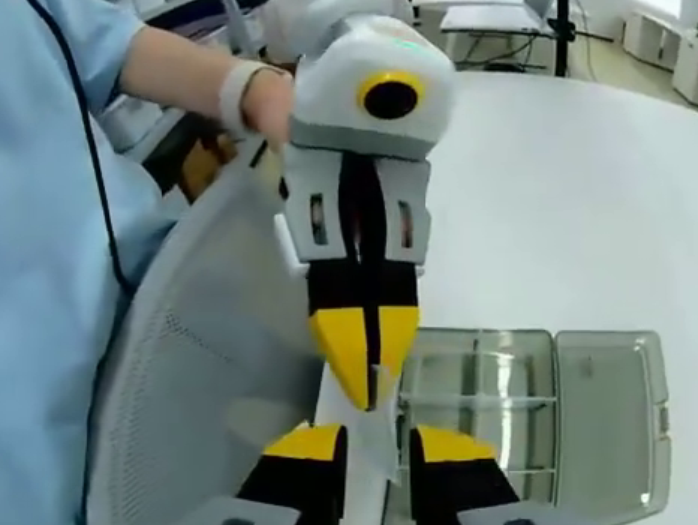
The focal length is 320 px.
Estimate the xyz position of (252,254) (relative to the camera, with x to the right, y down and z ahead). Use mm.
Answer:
(-90, -8, 285)

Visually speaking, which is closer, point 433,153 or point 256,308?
point 256,308

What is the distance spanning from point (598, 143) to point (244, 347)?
0.57 meters

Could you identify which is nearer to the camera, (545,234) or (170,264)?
(170,264)

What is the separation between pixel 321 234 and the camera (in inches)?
5.68

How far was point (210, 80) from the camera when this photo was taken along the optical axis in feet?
0.74

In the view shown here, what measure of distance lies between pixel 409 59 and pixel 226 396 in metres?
0.28

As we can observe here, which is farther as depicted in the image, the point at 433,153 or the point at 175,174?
the point at 175,174

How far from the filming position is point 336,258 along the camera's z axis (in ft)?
0.46

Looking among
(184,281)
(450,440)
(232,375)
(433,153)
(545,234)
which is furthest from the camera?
(433,153)

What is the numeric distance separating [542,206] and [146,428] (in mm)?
455

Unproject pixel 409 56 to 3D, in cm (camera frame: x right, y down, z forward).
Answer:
(2.1, -8.1, 10.4)

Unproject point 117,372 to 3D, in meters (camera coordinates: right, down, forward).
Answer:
(-0.173, 0.075, 0.177)

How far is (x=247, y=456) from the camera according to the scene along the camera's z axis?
9.97 inches

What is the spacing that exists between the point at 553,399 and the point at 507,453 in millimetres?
62

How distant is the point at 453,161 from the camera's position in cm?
40.3

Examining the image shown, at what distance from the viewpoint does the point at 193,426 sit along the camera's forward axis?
225 millimetres

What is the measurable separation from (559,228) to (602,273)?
0.238ft

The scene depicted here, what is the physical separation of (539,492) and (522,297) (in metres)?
0.18

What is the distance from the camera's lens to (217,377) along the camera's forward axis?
25.3cm

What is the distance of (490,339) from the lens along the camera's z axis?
0.717ft

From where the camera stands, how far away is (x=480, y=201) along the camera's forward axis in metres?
0.35

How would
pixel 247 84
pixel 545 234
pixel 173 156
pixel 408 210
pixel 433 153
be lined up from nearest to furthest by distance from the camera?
pixel 408 210 < pixel 247 84 < pixel 545 234 < pixel 433 153 < pixel 173 156
